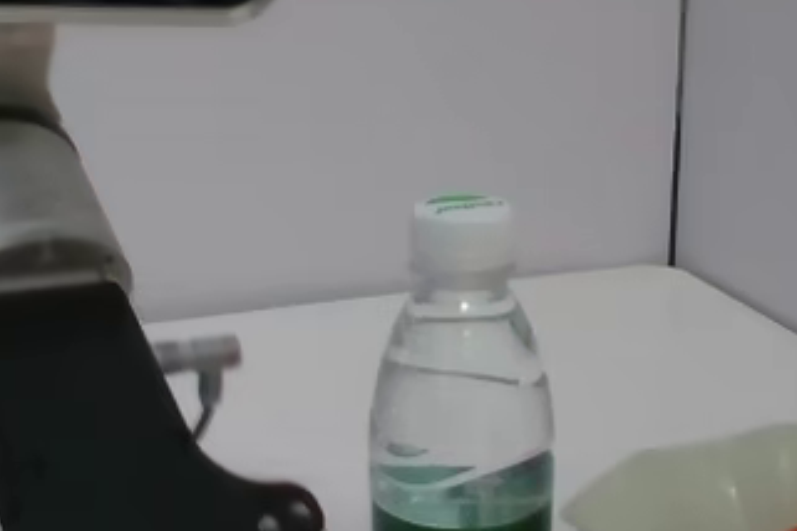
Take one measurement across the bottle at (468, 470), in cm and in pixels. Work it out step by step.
Actual size ≈ 5.7 cm
Edge pixels: (371, 470), (552, 470)
Size in pixels = 552 − 371 = 181 px
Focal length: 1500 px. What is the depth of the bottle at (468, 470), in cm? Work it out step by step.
Depth = focal length × actual size / size in pixels = 1500 × 5.7 / 181 = 47.2 cm
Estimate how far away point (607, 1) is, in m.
0.922
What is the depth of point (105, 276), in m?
0.388
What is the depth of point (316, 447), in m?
0.716
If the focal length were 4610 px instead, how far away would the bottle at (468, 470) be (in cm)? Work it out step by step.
Depth = focal length × actual size / size in pixels = 4610 × 5.7 / 181 = 145.2 cm
